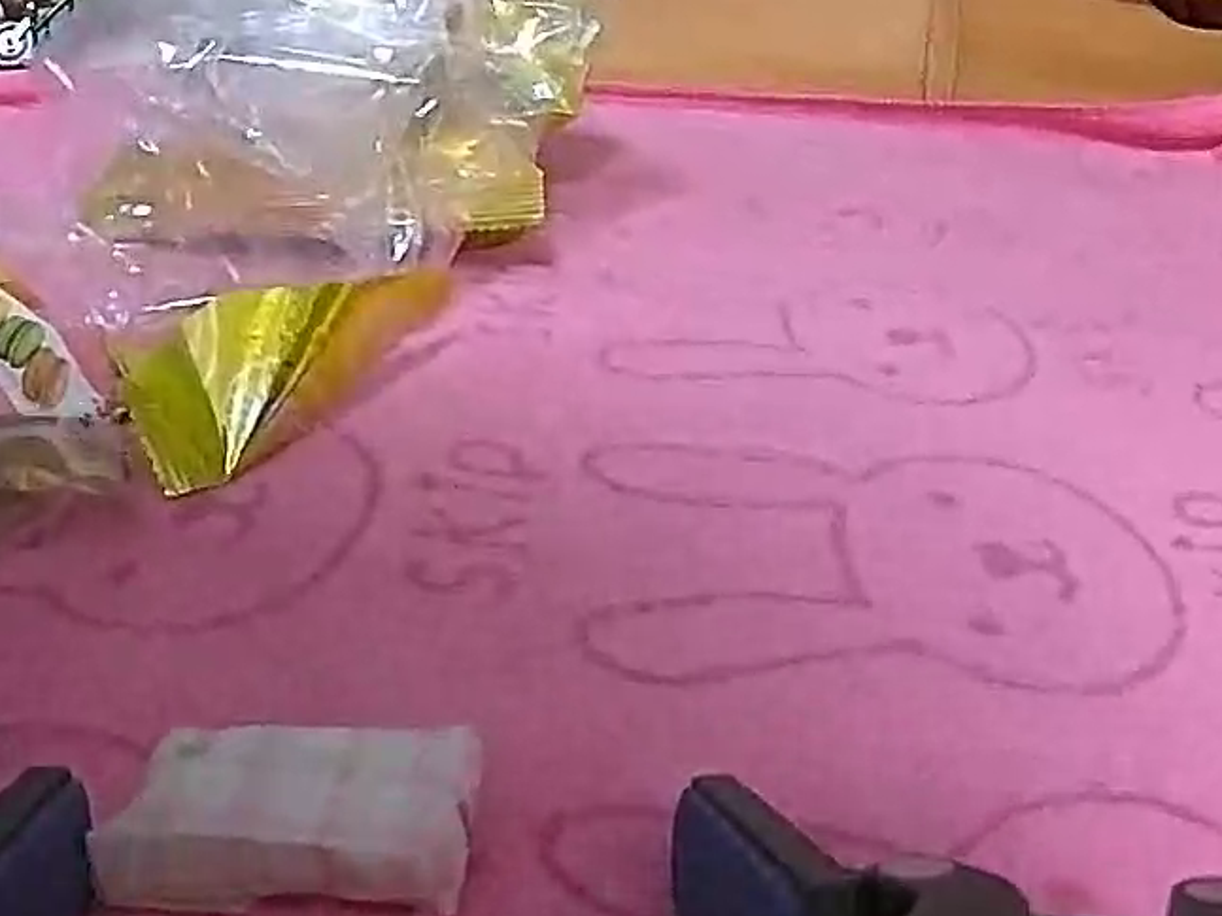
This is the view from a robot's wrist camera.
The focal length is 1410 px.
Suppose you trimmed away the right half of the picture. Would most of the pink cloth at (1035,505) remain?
No.
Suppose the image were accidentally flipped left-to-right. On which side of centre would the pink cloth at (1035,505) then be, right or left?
Left.
